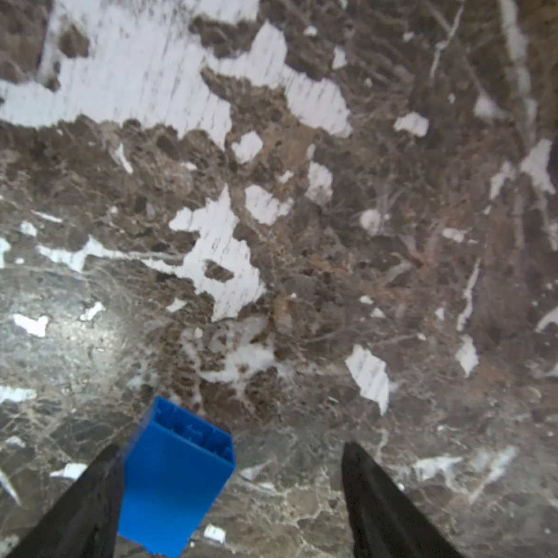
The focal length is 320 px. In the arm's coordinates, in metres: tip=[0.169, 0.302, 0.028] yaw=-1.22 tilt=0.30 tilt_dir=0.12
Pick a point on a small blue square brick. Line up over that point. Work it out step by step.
Small blue square brick: at (179, 454)
Going straight down, the gripper lands at: (225, 421)
Gap right in the picture: about -0.015 m
Gap up in the picture: about -0.001 m
Picture right, in the arm's axes = (cos(yaw), sin(yaw)) = (cos(-1.22), sin(-1.22)) = (0.344, -0.939)
Picture up, in the arm's axes = (-sin(yaw), cos(yaw)) = (0.939, 0.344)
Move = gap right * picture right + gap up * picture up = -0.015 * (0.344, -0.939) + (-0.001) * (0.939, 0.344) = (-0.006, 0.014) m
New position = tip + move = (0.169, 0.302) + (-0.006, 0.014) = (0.163, 0.316) m
Length of the move = sqrt((-0.006)^2 + 0.014^2) = 0.015 m
Lined up before the move (within 0.02 m)? 0.015 < 0.02, so yes
